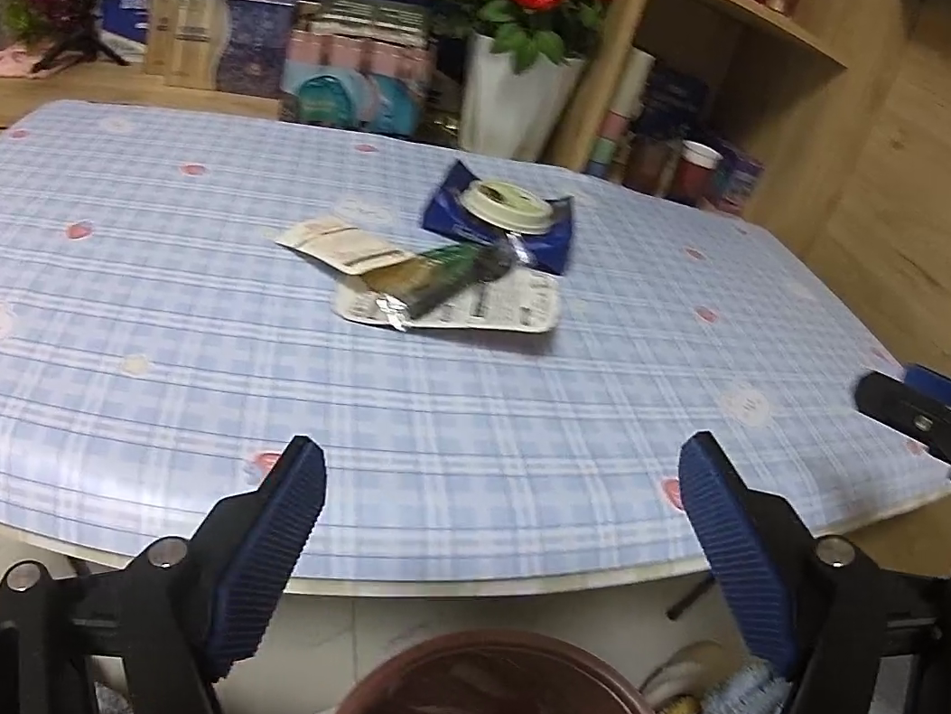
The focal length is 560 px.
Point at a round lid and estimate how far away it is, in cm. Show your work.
Pixel: (504, 206)
Edges: (466, 191), (552, 222)
Size in the image = √((552 − 466)² + (222 − 191)²) = 91 px
Actual size ≈ 8.9 cm
Depth = focal length × actual size / size in the image = 560 × 8.9 / 91 = 54.8 cm
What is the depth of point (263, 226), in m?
0.463
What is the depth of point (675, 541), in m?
0.320
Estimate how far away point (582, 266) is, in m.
0.580
